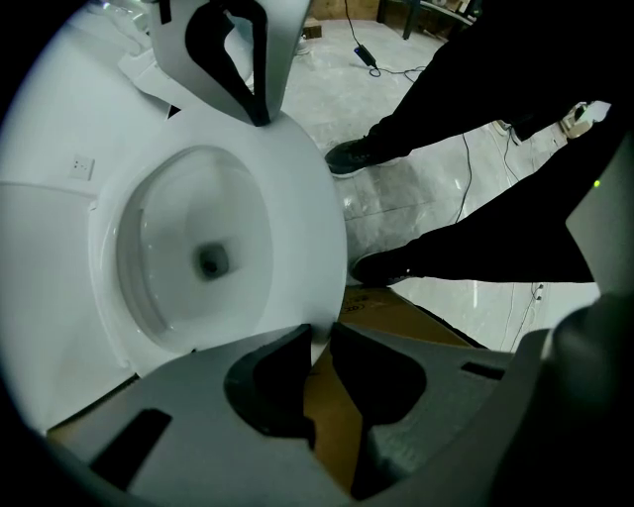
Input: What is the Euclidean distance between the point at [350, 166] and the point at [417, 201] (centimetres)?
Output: Around 28.7 cm, point to point.
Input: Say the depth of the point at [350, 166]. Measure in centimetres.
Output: Looks like 45.2 cm.
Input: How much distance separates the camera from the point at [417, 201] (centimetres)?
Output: Depth: 48.9 cm.
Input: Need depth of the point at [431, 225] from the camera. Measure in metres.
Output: 0.492 m.
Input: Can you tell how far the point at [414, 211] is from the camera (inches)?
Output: It's about 19.4 in away.
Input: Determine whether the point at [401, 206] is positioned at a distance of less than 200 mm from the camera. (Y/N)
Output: N.
